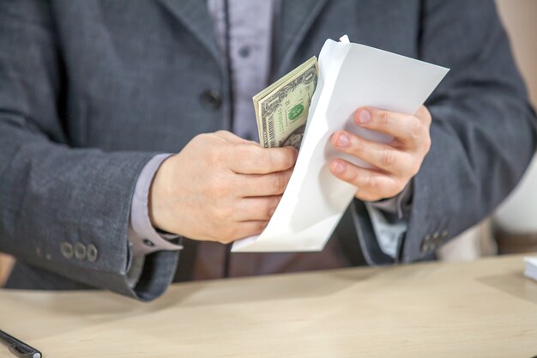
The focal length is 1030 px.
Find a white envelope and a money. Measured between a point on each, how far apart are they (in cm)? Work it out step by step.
White envelope: pixel (329, 117), depth ≈ 87.3 cm
Money: pixel (286, 106), depth ≈ 86.8 cm
Difference across the image ≈ 3.8 cm
Depth difference = 87.3 − 86.8 = 0.5 cm
Straight-line distance = √(difference across the image² + depth difference²) = √(3.8² + 0.5²) = 3.8 cm
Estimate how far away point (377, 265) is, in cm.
110.1
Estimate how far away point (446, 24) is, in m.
1.16
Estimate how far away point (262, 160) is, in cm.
87.2
